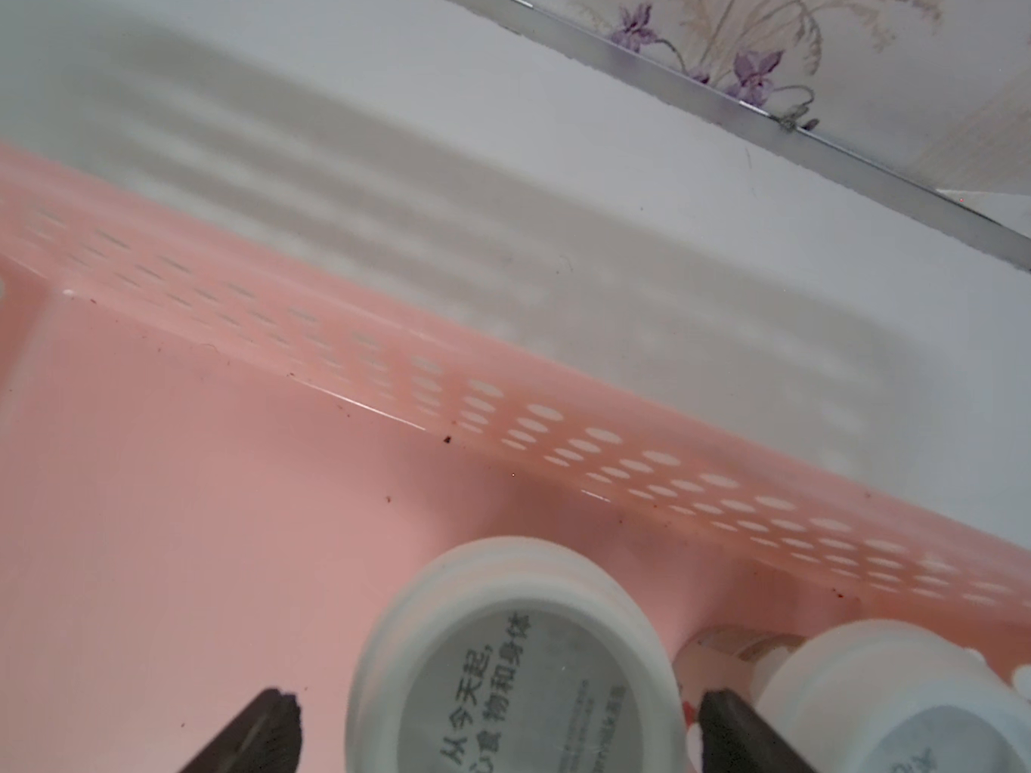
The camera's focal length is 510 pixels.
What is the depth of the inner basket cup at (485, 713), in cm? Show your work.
True size ≈ 6.5 cm
Opposite edges: (348, 713), (679, 713)
Size in pixels = 679 − 348 = 331 px
Depth = focal length × true size / size in pixels = 510 × 6.5 / 331 = 10.0 cm
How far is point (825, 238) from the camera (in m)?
0.22
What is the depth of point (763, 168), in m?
0.22
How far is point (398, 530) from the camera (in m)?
0.18
